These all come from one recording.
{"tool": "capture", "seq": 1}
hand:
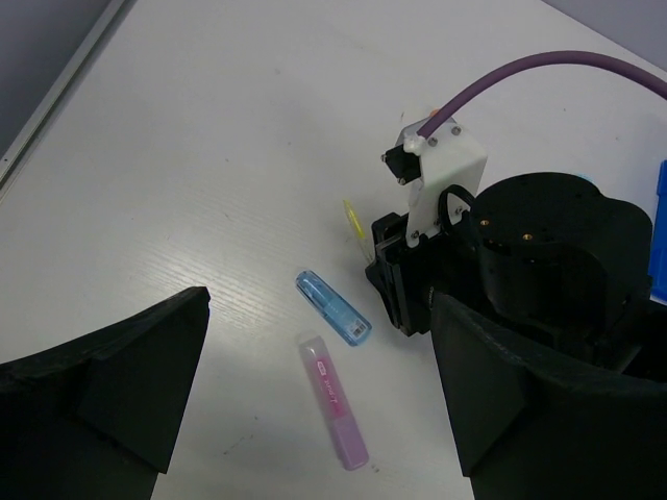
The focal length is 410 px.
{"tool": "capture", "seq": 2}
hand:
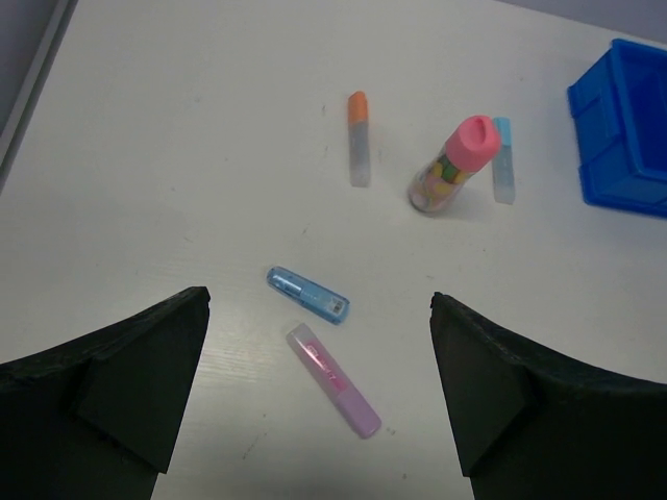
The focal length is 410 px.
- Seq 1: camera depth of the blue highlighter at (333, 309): 37.6 centimetres
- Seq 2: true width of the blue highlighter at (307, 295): 2.6 centimetres
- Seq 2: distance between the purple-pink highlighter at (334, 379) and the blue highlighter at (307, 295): 8.2 centimetres
